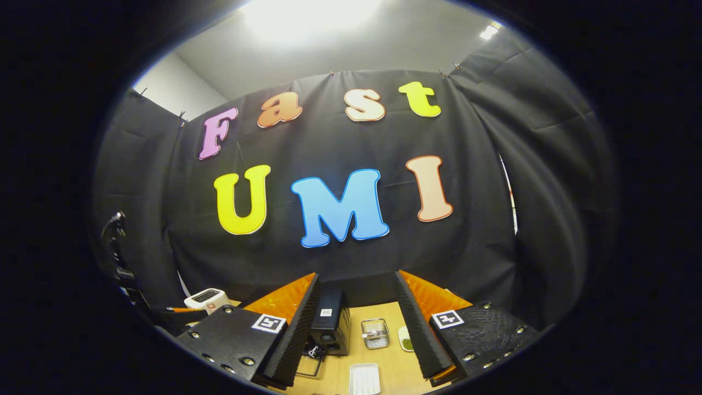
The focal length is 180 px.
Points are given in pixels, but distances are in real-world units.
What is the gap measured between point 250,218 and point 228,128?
0.55 meters

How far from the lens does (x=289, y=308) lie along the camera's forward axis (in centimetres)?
7.9

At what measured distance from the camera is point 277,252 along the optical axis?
61.1 centimetres

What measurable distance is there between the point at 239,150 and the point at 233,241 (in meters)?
0.46

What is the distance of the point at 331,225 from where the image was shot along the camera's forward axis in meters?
0.63

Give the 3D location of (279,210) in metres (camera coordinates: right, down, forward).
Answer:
(-0.275, 0.041, 0.627)

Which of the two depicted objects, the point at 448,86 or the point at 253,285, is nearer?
the point at 253,285

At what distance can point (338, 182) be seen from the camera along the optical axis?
2.130 feet

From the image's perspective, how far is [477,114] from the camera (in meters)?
0.65

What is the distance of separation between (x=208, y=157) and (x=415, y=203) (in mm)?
1007

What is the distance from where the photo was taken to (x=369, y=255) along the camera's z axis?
62.3 cm

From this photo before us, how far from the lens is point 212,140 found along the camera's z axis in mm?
646

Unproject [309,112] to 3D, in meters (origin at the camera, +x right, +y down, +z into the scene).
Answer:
(-0.193, -0.453, 0.682)

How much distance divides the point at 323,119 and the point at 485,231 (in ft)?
2.95

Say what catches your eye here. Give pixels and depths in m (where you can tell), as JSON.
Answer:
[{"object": "oven", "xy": [332, 324], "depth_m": 0.313}, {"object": "white ribbed tray", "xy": [364, 378]}, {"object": "basket", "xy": [375, 333], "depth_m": 0.387}]

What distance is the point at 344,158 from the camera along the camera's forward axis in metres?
0.66
